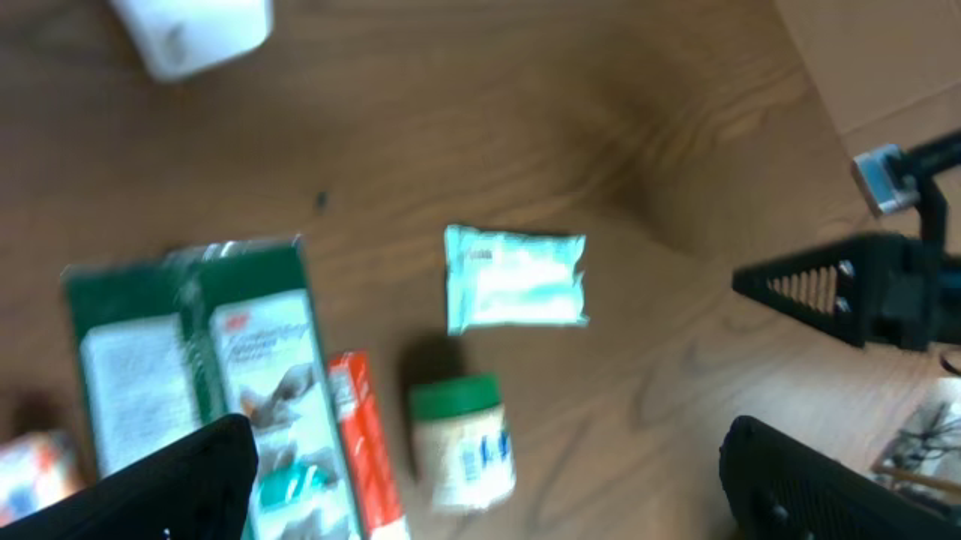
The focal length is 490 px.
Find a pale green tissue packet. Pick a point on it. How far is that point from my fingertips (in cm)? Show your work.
Where the fingertips would meet: at (479, 443), depth: about 9.5 cm
Pale green tissue packet: at (515, 284), depth: about 41.1 cm
Forward = object depth - fingertip depth = 41.1 - 9.5 = 31.6 cm
Right of the fingertips: about 2.8 cm
Down from the fingertips: about -2.2 cm
Distance = sqrt(forward^2 + right^2 + down^2) = sqrt(31.6^2 + 2.8^2 + (-2.2)^2) = 31.8 cm
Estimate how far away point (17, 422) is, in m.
0.277
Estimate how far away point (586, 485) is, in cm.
42.7
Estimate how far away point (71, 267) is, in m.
0.302
